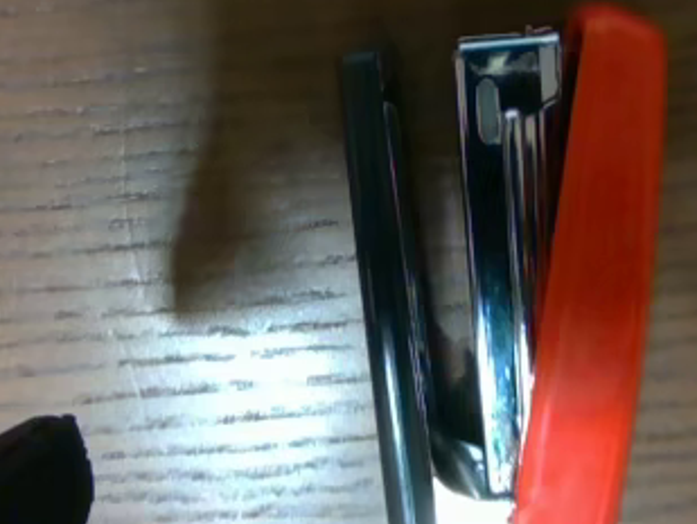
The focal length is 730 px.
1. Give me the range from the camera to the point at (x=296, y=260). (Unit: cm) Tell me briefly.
11.9 centimeters.
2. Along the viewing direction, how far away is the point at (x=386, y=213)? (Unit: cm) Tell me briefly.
Estimated at 10.2 centimeters.
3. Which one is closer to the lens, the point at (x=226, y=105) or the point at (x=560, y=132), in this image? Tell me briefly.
The point at (x=560, y=132), it seems.
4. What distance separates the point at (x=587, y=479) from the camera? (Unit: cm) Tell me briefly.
Maybe 9.9 centimeters.
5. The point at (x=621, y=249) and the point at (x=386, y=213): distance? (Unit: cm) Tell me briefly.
Looks like 3.2 centimeters.
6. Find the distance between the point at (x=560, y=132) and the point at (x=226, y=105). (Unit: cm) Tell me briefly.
Roughly 5.0 centimeters in a straight line.
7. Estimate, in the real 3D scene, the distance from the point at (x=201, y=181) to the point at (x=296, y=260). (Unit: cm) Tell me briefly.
About 1.9 centimeters, straight-line.
